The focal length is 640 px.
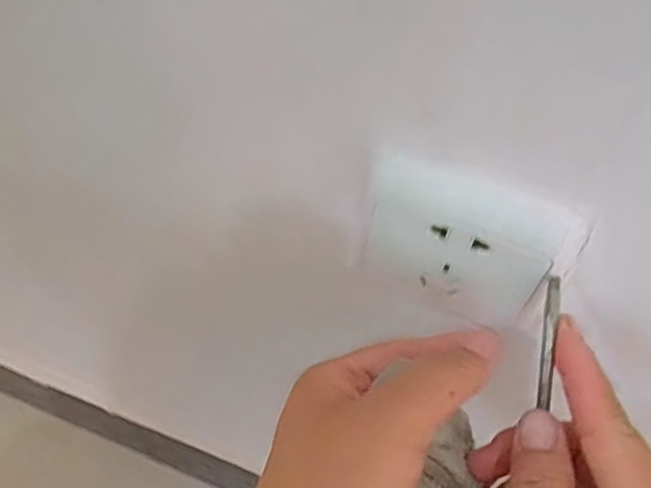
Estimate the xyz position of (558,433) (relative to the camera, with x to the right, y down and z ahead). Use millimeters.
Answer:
(85, 69, 239)

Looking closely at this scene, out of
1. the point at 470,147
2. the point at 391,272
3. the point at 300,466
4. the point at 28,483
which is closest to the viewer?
the point at 300,466

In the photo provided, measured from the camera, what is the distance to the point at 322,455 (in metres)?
0.21

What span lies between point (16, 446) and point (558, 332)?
0.70 metres

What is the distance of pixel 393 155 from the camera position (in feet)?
0.81

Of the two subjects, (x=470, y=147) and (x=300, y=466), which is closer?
(x=300, y=466)

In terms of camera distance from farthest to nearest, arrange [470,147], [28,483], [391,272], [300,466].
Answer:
[28,483] > [391,272] > [470,147] > [300,466]

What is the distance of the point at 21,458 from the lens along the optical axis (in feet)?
2.39

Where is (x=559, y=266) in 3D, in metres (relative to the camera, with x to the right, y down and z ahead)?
(0.089, 0.009, 0.249)

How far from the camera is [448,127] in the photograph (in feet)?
0.78

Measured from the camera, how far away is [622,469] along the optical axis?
0.22 meters

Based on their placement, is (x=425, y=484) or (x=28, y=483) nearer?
(x=425, y=484)

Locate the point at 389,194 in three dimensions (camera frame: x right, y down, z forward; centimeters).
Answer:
(2.5, -1.9, 25.6)

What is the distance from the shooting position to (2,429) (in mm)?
746

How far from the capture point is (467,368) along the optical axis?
236mm

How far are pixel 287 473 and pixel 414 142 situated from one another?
0.13m

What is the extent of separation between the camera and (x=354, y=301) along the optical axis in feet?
1.00

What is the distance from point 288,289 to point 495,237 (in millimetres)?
118

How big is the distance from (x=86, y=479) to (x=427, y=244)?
612 mm

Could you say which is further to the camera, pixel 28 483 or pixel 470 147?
pixel 28 483

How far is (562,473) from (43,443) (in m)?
0.67

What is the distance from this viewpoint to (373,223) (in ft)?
0.88
